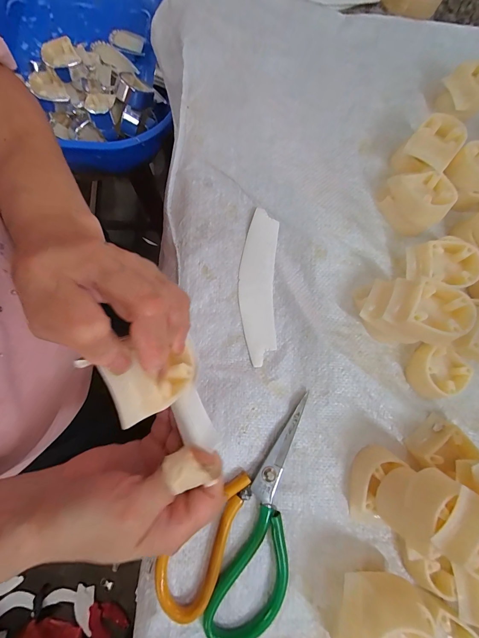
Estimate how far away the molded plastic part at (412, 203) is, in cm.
29.5
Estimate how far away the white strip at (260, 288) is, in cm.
27.7
